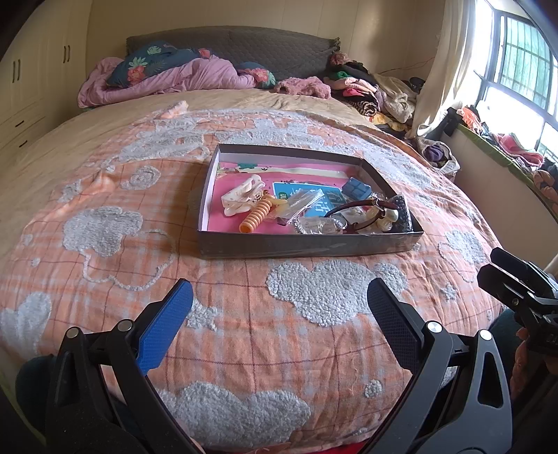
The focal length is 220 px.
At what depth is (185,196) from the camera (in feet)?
0.979

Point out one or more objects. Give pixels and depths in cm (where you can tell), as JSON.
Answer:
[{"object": "orange coil hair tie", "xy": [256, 215]}, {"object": "cream hair clip", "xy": [242, 196], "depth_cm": 27.1}, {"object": "brown bracelet", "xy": [363, 213]}, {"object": "blue card", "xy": [332, 198], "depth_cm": 34.5}, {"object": "shallow dark box", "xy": [307, 244], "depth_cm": 23.2}]

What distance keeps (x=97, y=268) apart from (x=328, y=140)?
0.609m

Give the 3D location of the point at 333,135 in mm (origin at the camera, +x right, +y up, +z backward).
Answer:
(184, 290, -657)

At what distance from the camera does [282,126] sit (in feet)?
2.088

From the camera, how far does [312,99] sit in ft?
4.033

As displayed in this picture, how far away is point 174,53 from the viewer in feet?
3.387

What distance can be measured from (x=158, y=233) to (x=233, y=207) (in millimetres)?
101

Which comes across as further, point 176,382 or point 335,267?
point 335,267

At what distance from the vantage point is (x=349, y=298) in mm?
218

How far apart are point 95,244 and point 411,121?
2.074 meters

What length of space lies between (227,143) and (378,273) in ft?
1.356

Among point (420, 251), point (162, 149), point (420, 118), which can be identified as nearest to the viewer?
point (420, 251)

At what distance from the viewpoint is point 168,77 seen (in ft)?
3.449

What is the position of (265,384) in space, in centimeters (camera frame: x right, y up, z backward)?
(-1.1, -13.7, -14.4)

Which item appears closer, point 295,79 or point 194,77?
point 194,77

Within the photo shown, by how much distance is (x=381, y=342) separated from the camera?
0.179 metres

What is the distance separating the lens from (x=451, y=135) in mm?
1369
